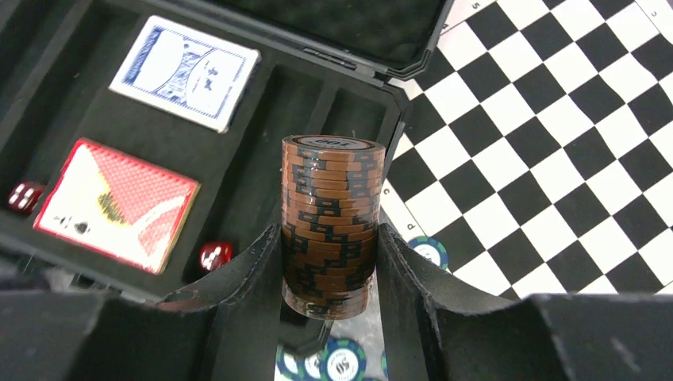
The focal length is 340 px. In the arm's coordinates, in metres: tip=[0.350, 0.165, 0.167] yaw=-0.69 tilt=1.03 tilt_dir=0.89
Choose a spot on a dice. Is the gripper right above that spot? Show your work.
Dice: at (216, 250)
Going straight down, the gripper lands at: (331, 230)
Offset right in the picture: about -0.081 m
Offset up in the picture: about -0.013 m
Picture right, in the arm's axes = (cos(yaw), sin(yaw)) = (cos(-0.69), sin(-0.69)) = (0.771, -0.637)
Picture up, in the arm's axes = (-sin(yaw), cos(yaw)) = (0.637, 0.771)
Move = offset right * picture right + offset up * picture up = -0.081 * (0.771, -0.637) + (-0.013) * (0.637, 0.771) = (-0.071, 0.042) m
Target = tip + move = (0.350, 0.165) + (-0.071, 0.042) = (0.279, 0.207) m
Length of the move = sqrt((-0.071)^2 + 0.042^2) = 0.082 m
Lined up (within 0.02 m)? 0.082 >= 0.02, so no
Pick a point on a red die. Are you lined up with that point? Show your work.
Red die: at (26, 192)
Going straight down, the gripper lands at: (331, 230)
Offset right in the picture: about -0.220 m
Offset up in the picture: about 0.027 m
Picture right, in the arm's axes = (cos(yaw), sin(yaw)) = (cos(-0.69), sin(-0.69)) = (0.771, -0.637)
Picture up, in the arm's axes = (-sin(yaw), cos(yaw)) = (0.637, 0.771)
Move = offset right * picture right + offset up * picture up = -0.220 * (0.771, -0.637) + 0.027 * (0.637, 0.771) = (-0.152, 0.161) m
Target = tip + move = (0.350, 0.165) + (-0.152, 0.161) = (0.198, 0.326) m
Length of the move = sqrt((-0.152)^2 + 0.161^2) = 0.221 m
Lined up (within 0.02 m)? 0.221 >= 0.02, so no
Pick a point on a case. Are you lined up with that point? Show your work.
Case: at (335, 45)
Going straight down, the gripper lands at: (331, 230)
Offset right in the picture: about 0.002 m
Offset up in the picture: about 0.144 m
Picture right, in the arm's axes = (cos(yaw), sin(yaw)) = (cos(-0.69), sin(-0.69)) = (0.771, -0.637)
Picture up, in the arm's axes = (-sin(yaw), cos(yaw)) = (0.637, 0.771)
Move = offset right * picture right + offset up * picture up = 0.002 * (0.771, -0.637) + 0.144 * (0.637, 0.771) = (0.093, 0.110) m
Target = tip + move = (0.350, 0.165) + (0.093, 0.110) = (0.443, 0.275) m
Length of the move = sqrt(0.093^2 + 0.110^2) = 0.144 m
Lined up (within 0.02 m)? 0.144 >= 0.02, so no
